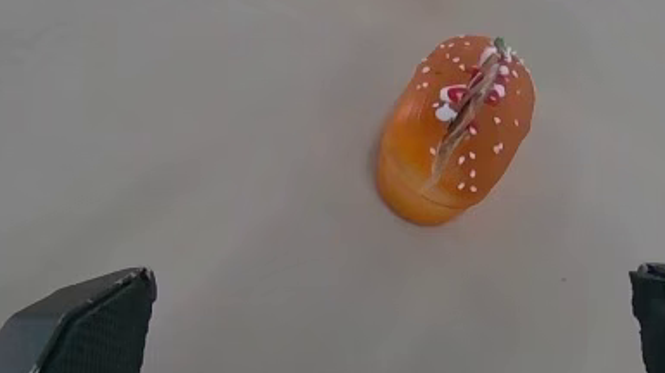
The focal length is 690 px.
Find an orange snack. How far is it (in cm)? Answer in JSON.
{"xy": [460, 121], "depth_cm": 22.6}
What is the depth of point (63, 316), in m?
0.074
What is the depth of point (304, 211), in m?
0.228
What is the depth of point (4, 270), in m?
0.190
